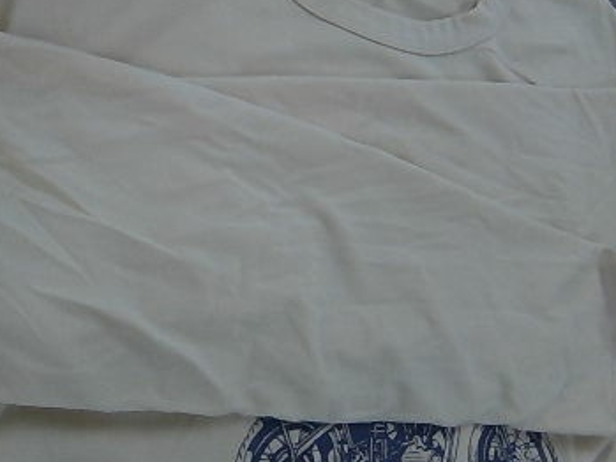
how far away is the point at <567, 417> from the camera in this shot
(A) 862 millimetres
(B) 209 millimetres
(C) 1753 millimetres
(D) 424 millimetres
D
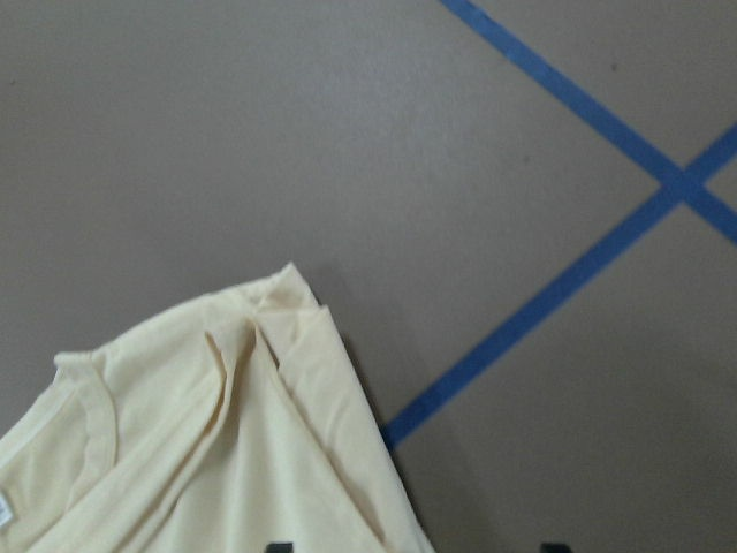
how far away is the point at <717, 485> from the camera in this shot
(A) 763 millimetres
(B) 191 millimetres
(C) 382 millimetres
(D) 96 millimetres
B
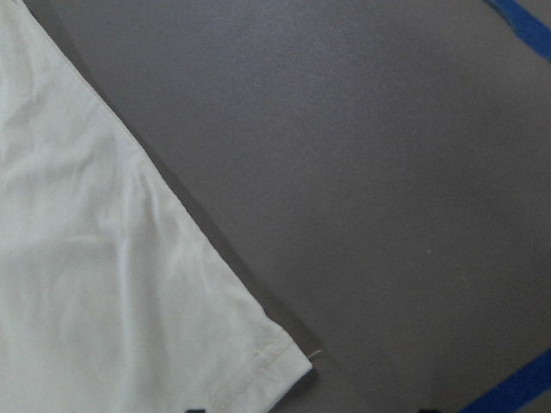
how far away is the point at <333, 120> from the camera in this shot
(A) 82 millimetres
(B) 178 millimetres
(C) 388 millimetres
B
